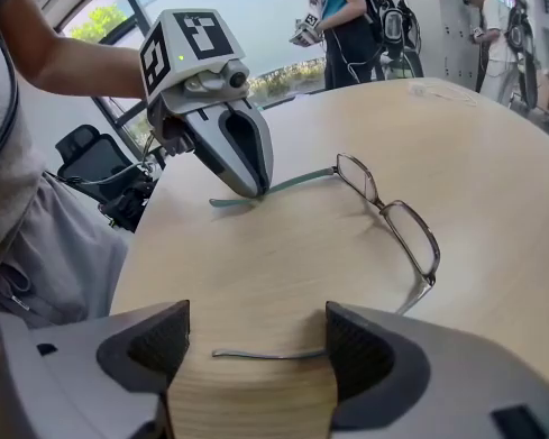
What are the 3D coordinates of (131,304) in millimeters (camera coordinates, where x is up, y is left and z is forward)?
(-114, 185, 164)

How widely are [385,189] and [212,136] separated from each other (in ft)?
0.60

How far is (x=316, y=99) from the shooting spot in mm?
419

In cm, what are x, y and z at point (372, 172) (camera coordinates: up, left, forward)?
(5.6, -11.8, 19.0)

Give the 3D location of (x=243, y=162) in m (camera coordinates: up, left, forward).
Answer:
(0.056, 0.030, 0.158)

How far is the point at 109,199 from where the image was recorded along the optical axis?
867 millimetres

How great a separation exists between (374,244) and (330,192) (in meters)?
0.08

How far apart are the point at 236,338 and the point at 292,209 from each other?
136 mm

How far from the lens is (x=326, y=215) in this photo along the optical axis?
6.64 inches

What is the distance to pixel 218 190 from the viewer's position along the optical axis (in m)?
0.26

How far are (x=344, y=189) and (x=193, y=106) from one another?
0.17 m

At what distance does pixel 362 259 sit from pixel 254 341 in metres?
0.10

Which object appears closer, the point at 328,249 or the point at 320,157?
the point at 328,249

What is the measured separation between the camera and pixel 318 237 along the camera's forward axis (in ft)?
0.51

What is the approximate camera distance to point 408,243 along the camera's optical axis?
4.80 inches

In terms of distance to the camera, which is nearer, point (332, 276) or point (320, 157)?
point (332, 276)

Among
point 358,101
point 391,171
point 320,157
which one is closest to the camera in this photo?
point 391,171

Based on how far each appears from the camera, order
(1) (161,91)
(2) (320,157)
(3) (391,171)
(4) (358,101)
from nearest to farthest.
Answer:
(1) (161,91), (3) (391,171), (2) (320,157), (4) (358,101)

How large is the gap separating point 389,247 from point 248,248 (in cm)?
12.8

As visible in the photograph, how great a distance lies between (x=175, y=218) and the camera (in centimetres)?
24.9

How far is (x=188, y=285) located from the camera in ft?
0.53

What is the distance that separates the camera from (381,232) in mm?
137
